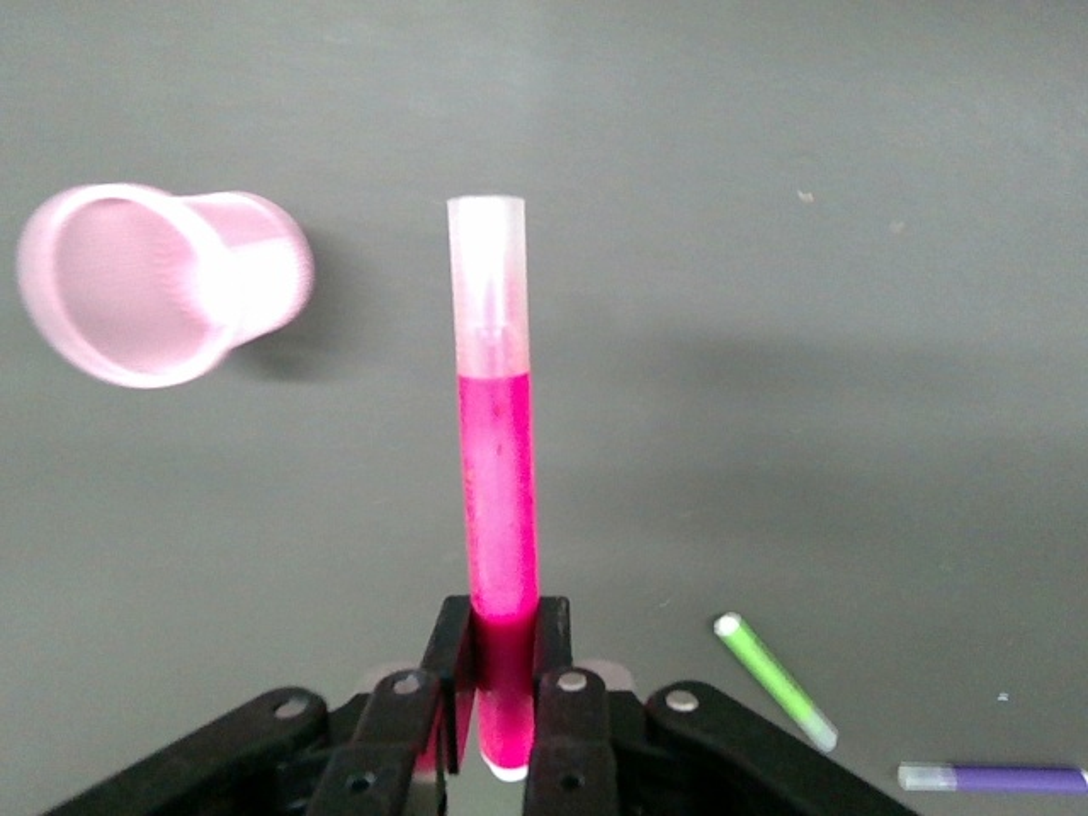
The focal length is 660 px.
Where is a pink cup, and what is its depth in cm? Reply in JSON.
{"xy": [145, 281], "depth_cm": 35.4}
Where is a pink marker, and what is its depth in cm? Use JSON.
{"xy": [485, 221], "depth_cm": 13.1}
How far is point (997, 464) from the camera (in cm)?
40.8
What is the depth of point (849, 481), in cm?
41.5
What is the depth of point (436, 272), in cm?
38.3
